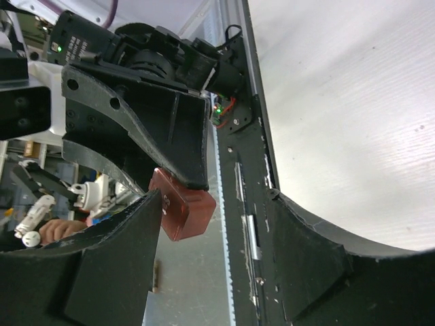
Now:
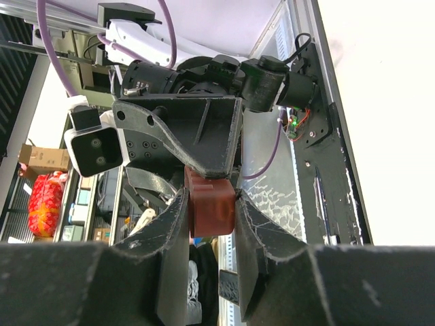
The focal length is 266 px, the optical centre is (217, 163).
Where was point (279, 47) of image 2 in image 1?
[207, 36]
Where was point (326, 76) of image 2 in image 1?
[251, 69]
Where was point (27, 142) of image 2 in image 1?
out of view
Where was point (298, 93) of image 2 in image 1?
[226, 81]
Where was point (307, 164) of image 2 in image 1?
[229, 150]
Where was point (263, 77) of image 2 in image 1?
[197, 58]
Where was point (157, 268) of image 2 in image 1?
on the gripper
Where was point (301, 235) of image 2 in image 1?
[220, 217]
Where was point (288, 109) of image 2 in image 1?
[213, 96]
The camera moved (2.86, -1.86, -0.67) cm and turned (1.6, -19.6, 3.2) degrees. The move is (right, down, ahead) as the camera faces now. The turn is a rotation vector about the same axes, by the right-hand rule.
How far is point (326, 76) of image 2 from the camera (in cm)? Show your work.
Same point in image 1: (251, 69)
Lens distortion: small
With the camera's turn undone = (251, 69) rotated by (-1.6, 19.6, -3.2) degrees = (345, 63)
Shift in x = 345 − 326 = 19 px
Pixels from centre = 345 − 217 = 128 px
Depth = (focal length × move right − pixels from centre × move ahead) ÷ shift = (266 × 2.86 − 128 × (-0.67)) ÷ 19 = (760.76 − (-85.76)) ÷ 19 = 846.52 ÷ 19 = 44.6 cm
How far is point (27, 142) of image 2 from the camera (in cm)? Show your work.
Same point in image 1: out of view, so can't triangulate
Depth ≈ 339.7 cm
